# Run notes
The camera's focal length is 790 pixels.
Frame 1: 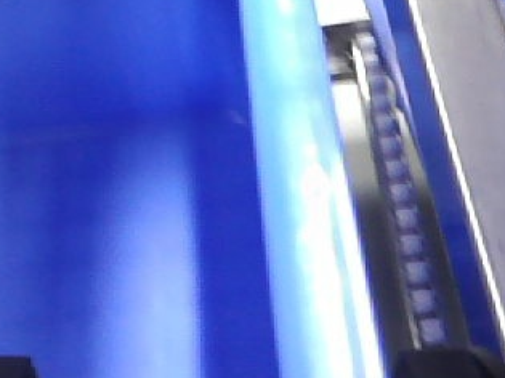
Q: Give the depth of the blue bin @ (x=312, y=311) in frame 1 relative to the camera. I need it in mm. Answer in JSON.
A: {"estimate_mm": 144}
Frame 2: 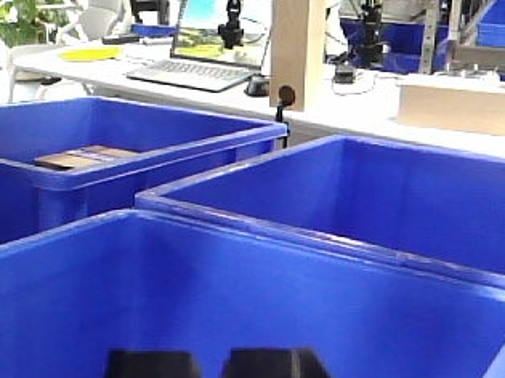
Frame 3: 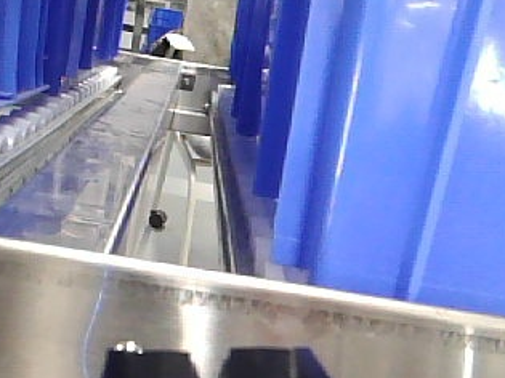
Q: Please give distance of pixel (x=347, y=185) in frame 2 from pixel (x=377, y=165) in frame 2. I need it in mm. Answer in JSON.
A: {"estimate_mm": 42}
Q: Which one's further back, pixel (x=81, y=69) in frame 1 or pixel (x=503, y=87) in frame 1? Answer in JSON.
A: {"estimate": "pixel (x=503, y=87) in frame 1"}
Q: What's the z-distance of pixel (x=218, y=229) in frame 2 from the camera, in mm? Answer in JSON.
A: {"estimate_mm": 574}
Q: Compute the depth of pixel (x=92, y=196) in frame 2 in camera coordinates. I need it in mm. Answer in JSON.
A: {"estimate_mm": 732}
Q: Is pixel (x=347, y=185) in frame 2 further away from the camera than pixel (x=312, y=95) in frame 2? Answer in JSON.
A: {"estimate": false}
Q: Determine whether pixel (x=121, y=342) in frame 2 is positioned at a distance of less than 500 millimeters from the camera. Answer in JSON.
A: {"estimate": false}
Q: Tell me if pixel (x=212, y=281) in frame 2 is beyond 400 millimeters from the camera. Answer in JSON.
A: {"estimate": true}
